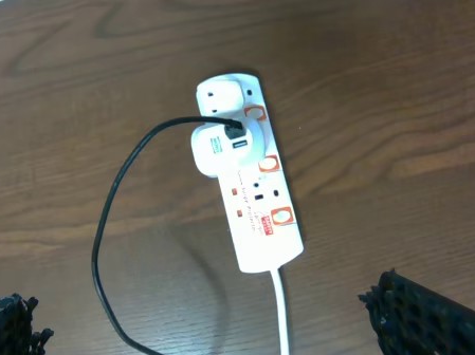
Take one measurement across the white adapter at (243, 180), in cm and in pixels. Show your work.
True size ~ 20.7 cm
Edge pixels: (215, 77), (268, 271)
Size in the image = sqrt((268 - 215)**2 + (271 - 77)**2) = 201 px
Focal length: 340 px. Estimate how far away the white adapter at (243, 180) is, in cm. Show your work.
Distance = focal length * true size / size in the image = 340 * 20.7 / 201 = 35.0 cm
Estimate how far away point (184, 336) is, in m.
0.37
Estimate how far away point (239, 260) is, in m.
0.34
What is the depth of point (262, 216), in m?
0.34
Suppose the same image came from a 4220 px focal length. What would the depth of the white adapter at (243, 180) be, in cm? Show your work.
Distance = focal length * true size / size in the image = 4220 * 20.7 / 201 = 434.6 cm
